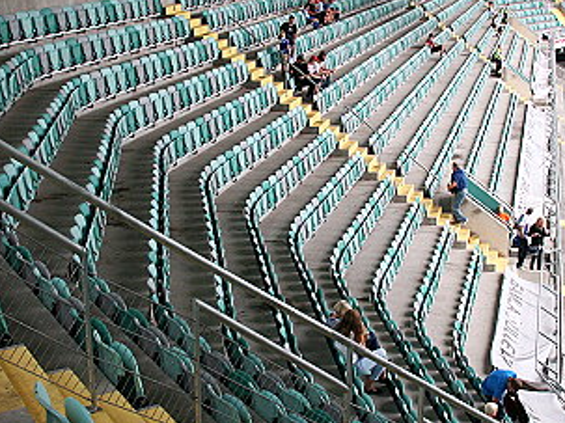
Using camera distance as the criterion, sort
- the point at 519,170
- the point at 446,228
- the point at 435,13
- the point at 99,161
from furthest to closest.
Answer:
1. the point at 435,13
2. the point at 519,170
3. the point at 446,228
4. the point at 99,161

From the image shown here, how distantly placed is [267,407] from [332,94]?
11350mm

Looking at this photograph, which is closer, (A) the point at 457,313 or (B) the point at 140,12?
(A) the point at 457,313

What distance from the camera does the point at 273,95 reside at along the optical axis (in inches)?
586

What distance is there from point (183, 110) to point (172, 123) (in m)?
0.55

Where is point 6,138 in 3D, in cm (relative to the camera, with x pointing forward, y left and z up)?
(853, 238, 63)

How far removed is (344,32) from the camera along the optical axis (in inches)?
810

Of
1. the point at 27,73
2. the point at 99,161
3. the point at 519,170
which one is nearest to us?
the point at 99,161

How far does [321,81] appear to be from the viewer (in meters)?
15.8

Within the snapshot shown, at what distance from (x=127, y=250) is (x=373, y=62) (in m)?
12.7

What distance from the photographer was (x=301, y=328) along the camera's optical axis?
8.80 m

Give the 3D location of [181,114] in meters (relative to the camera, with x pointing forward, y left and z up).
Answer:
(12.93, 1.32, 1.27)

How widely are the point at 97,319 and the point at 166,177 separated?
550cm

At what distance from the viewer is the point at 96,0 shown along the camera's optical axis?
15.5 metres

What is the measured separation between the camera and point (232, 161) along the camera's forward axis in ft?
38.1

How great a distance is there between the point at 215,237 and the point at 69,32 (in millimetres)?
5800

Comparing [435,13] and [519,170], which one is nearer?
[519,170]

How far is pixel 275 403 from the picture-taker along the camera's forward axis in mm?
5528

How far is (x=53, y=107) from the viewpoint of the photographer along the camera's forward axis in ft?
32.7

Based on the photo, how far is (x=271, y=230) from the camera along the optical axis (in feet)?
35.2

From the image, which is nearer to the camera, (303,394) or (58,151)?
(303,394)

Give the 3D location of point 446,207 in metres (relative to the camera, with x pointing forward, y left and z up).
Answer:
(15.29, -2.52, 0.06)

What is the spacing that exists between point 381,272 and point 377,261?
0.78 meters
